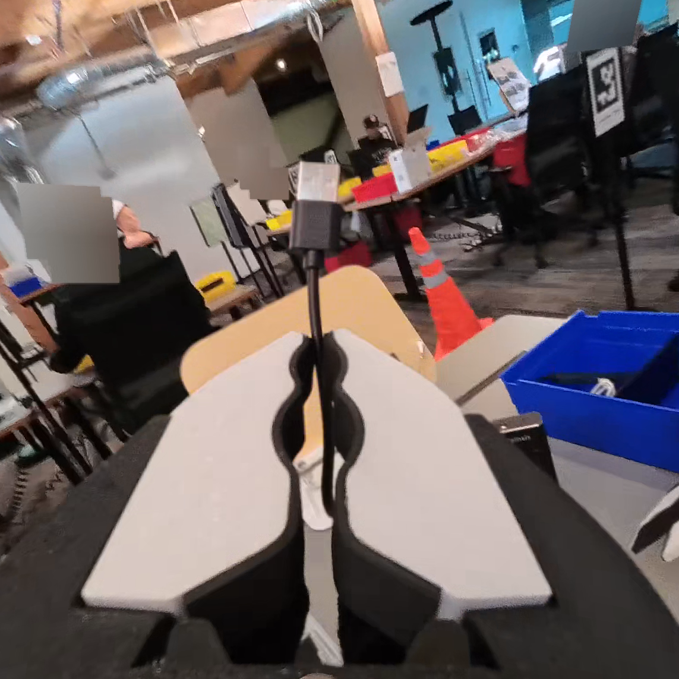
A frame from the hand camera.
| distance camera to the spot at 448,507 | 7.4cm. |
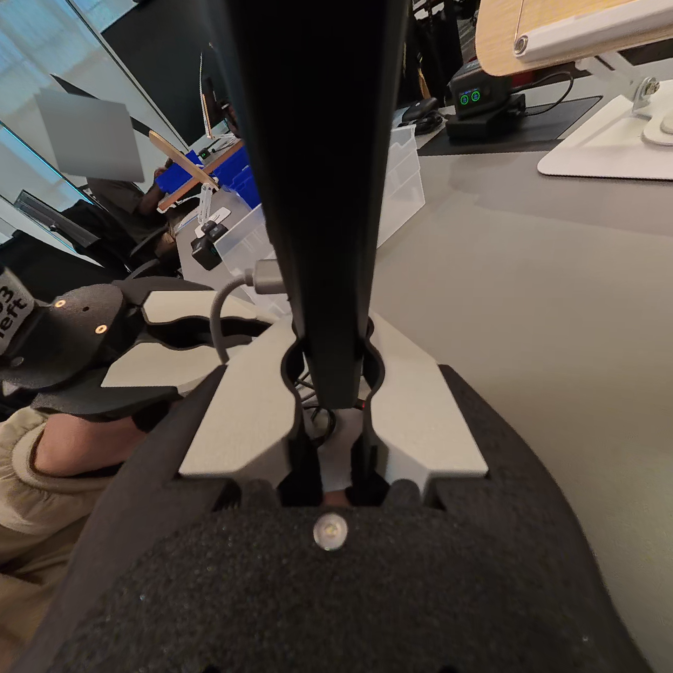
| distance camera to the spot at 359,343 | 10.3cm. |
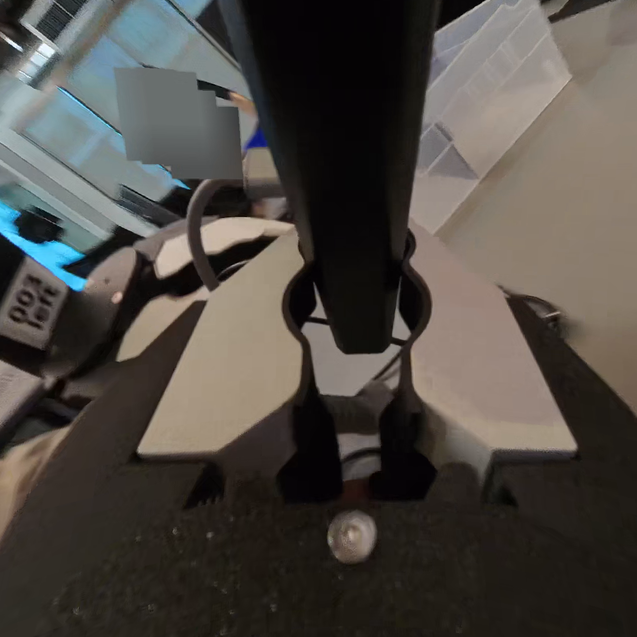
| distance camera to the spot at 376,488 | 22.9cm. |
